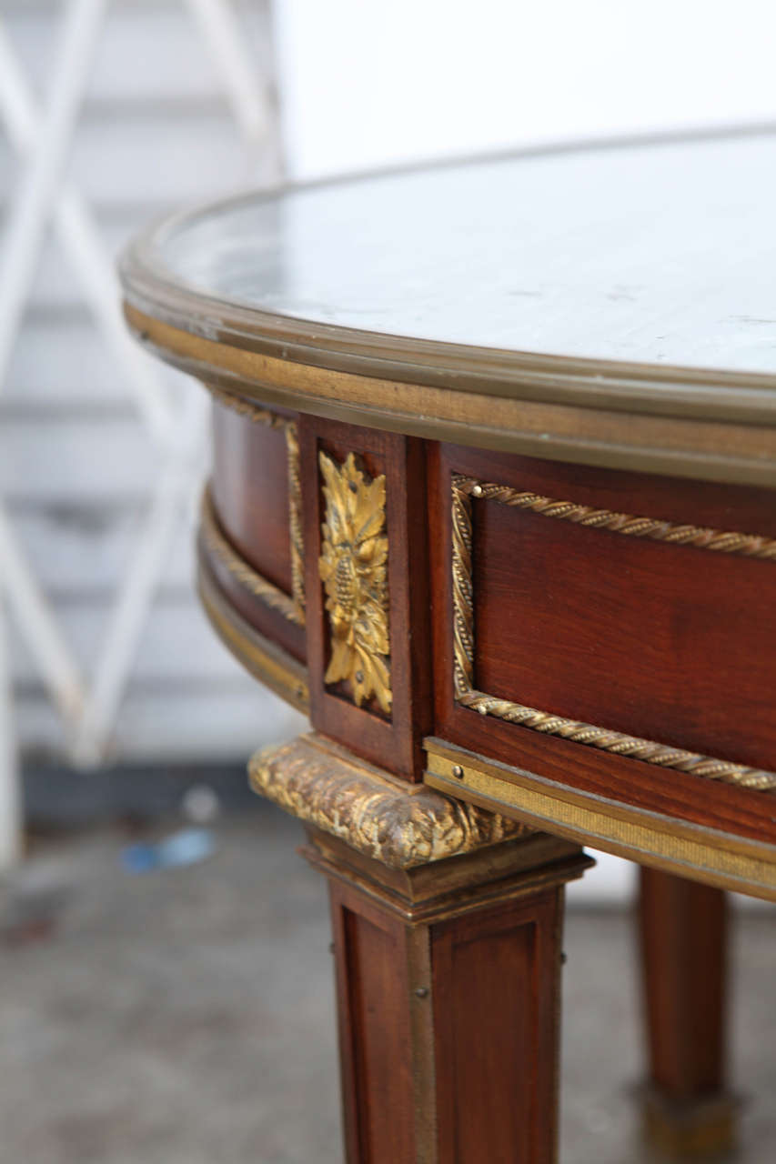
Planning a pinch grasp: is the tapered wooden leg @ column 685, row 1015 narrower than the 2.7 centimeters finger gap? Return a boolean. -> False
So how long's the blue object on ground (centimetres)? No need to be exact. Leave out the unit. -> 10
Which sits closer to the camera, the tapered wooden leg @ column 685, row 1015 or the blue object on ground, in this frame? -> tapered wooden leg
